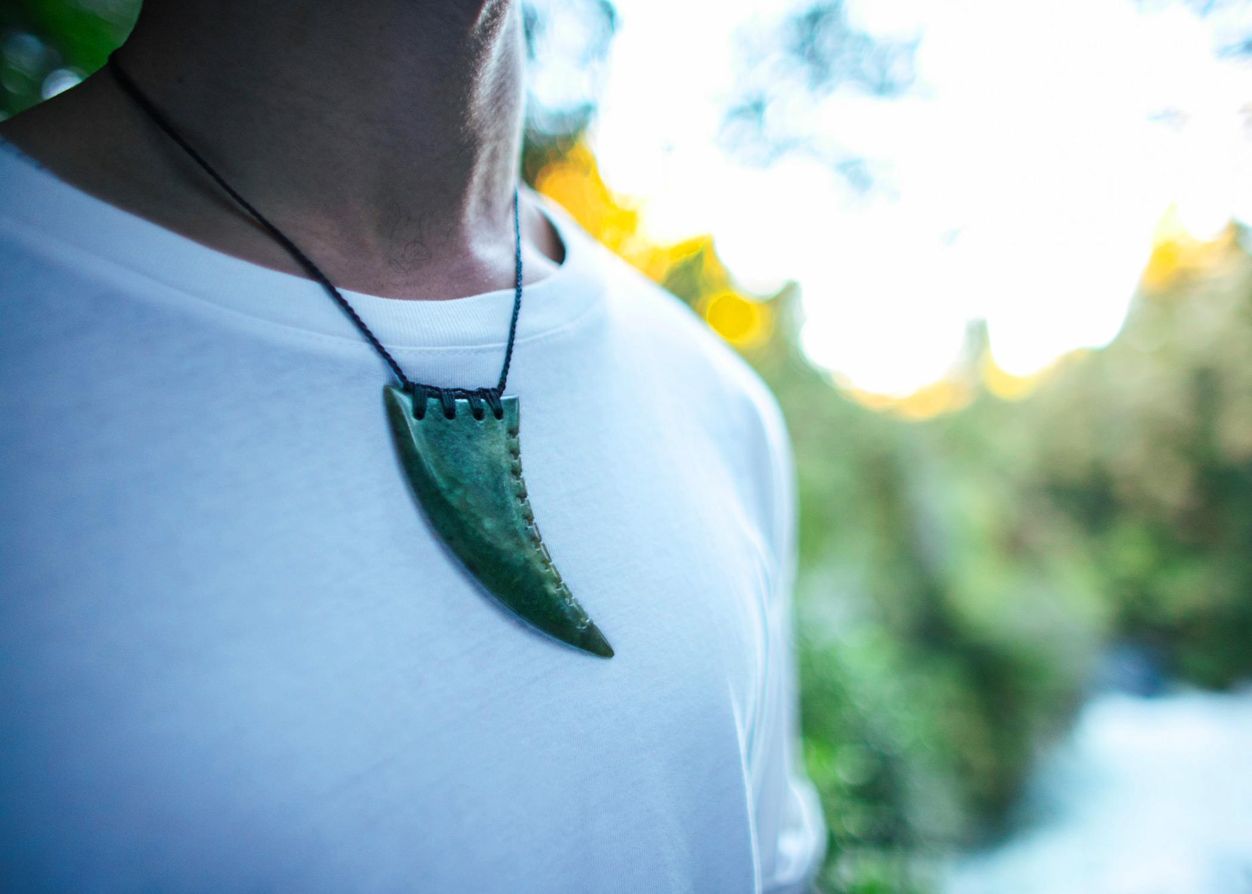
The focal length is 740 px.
[request] The black cord necklace is how far from the camera? Roughly is fine. Don't use digits.
[reply] twenty-two centimetres
